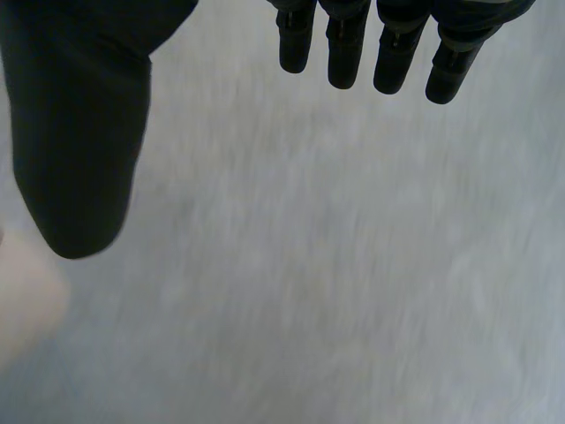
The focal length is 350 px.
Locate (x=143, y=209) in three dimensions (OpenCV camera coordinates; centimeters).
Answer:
(-24.0, 0.1, 61.3)

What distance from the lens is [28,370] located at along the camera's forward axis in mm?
625

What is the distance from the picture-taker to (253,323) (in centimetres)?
71.0

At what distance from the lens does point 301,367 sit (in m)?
0.758

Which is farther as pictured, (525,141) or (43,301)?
(525,141)

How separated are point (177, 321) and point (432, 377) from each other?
0.632 m

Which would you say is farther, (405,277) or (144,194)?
(405,277)

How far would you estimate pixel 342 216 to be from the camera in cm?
70.5

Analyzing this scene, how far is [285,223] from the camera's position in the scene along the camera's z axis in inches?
26.75

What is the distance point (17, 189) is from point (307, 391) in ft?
2.276

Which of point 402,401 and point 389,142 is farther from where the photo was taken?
point 402,401

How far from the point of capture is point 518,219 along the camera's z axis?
2.658ft

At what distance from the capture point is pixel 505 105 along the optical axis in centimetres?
73.7

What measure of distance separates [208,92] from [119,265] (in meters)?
0.346

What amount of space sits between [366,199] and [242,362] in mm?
425

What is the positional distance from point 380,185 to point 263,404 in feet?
1.747

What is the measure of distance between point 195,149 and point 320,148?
0.231 meters

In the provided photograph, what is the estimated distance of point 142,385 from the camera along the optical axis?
0.682 metres

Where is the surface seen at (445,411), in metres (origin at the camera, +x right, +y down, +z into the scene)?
(0.426, 0.519, 0.884)

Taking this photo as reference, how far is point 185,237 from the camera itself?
2.104ft

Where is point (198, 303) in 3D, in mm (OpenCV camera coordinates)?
(-157, 182, 673)
